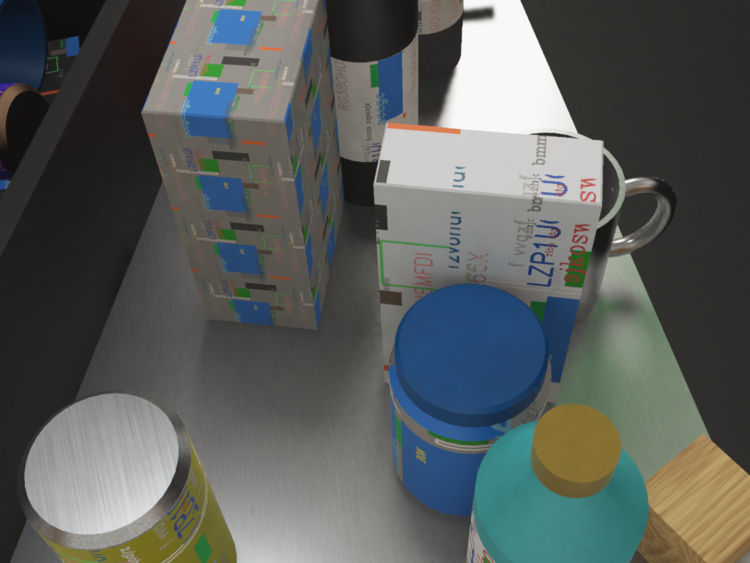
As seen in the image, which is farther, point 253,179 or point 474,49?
point 474,49

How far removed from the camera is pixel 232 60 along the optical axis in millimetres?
428

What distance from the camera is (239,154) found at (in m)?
0.424

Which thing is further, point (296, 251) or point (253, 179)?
point (296, 251)

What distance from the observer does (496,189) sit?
37.9 cm

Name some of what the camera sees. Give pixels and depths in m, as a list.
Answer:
- box (486, 222): 0.391 m
- jar (462, 387): 0.388 m

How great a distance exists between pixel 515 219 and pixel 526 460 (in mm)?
100

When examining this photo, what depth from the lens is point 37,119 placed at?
1.725 feet

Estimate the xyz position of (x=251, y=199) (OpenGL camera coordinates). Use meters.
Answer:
(-0.059, 0.039, -0.449)

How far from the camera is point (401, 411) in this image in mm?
410

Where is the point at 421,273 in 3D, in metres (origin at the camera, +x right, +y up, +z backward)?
(0.021, 0.004, -0.427)

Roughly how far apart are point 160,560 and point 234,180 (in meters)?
0.172

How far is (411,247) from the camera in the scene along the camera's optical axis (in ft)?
1.354

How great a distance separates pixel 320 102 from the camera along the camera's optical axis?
48.0 centimetres

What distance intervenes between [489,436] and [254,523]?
141 mm

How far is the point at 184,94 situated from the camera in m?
0.416

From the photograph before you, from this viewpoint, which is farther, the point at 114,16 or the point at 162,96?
the point at 114,16

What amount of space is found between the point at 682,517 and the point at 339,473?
0.549 feet
